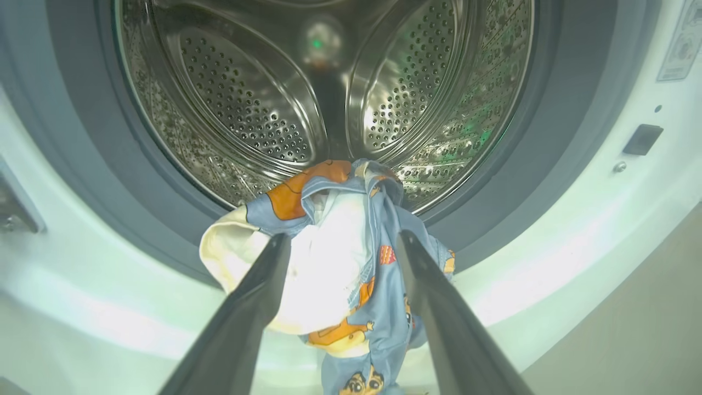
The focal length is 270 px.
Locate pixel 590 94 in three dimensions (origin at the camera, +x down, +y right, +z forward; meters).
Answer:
(-0.061, 0.152, 0.165)

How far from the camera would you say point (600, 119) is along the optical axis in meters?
0.167

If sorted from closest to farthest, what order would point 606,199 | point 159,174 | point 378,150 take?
1. point 159,174
2. point 606,199
3. point 378,150

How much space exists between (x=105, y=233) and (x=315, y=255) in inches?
4.75

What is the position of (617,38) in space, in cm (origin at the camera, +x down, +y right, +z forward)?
(-8.5, 14.9, 14.1)

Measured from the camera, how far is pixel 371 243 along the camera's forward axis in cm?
20.7

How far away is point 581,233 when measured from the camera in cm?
23.2

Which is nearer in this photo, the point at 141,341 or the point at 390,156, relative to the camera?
the point at 141,341

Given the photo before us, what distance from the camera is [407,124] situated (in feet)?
1.665

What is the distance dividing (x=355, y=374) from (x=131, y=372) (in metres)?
0.173

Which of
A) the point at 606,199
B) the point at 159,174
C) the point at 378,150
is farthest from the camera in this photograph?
the point at 378,150

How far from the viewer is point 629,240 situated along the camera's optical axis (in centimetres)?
22.6

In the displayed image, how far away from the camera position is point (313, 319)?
0.170 m

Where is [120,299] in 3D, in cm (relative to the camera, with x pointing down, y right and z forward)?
(7.3, -15.4, 17.3)

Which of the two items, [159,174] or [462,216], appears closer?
[159,174]

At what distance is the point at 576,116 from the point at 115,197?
27.9 cm

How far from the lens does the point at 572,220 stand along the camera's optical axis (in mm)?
226

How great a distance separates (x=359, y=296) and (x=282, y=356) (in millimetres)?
117

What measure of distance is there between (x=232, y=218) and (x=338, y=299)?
0.098 m

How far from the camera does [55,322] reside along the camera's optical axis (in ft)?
0.506

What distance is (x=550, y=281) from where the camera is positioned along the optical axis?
0.247m

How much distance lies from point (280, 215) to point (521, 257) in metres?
0.219

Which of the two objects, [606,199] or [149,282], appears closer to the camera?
[149,282]
